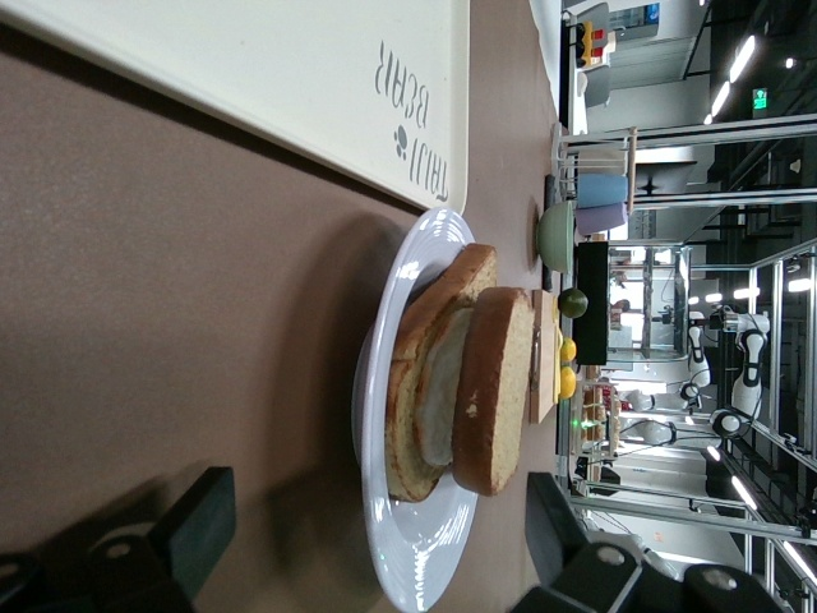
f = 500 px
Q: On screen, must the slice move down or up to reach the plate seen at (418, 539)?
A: down
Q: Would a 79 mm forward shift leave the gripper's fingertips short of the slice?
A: no
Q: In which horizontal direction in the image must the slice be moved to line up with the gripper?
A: left
